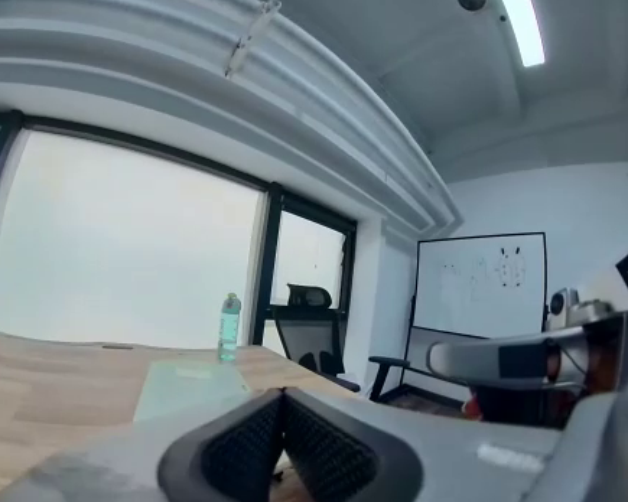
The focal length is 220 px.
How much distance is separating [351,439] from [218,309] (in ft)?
4.337

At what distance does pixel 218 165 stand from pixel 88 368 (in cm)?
123.5

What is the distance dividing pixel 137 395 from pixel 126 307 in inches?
29.42

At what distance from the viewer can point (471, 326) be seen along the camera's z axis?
168.3 centimetres

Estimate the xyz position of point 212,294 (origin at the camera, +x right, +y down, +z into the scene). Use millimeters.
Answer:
(-603, 261, 1189)

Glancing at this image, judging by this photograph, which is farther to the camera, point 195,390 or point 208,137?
point 208,137

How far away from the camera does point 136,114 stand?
73.9cm

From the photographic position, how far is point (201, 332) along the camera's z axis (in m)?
1.110

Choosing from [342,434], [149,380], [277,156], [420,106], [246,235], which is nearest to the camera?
[342,434]

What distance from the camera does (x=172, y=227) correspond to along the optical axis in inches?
41.77

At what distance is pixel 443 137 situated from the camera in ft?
8.498

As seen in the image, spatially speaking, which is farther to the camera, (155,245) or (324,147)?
(324,147)

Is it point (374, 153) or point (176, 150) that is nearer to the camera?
point (176, 150)

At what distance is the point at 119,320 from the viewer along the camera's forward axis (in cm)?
80.5

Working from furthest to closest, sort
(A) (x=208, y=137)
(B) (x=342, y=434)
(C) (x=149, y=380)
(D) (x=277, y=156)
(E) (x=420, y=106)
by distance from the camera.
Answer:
1. (E) (x=420, y=106)
2. (D) (x=277, y=156)
3. (A) (x=208, y=137)
4. (C) (x=149, y=380)
5. (B) (x=342, y=434)

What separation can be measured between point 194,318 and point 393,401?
2096 millimetres

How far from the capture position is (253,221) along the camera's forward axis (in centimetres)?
143.2

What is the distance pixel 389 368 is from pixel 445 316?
109.0 cm

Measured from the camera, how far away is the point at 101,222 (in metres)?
0.796

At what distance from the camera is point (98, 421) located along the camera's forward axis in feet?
0.682

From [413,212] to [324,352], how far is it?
5.733 feet

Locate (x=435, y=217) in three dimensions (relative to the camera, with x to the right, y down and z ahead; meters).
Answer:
(1.310, -0.379, 2.272)

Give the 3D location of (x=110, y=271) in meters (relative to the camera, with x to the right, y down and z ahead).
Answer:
(-1.022, 0.082, 0.807)
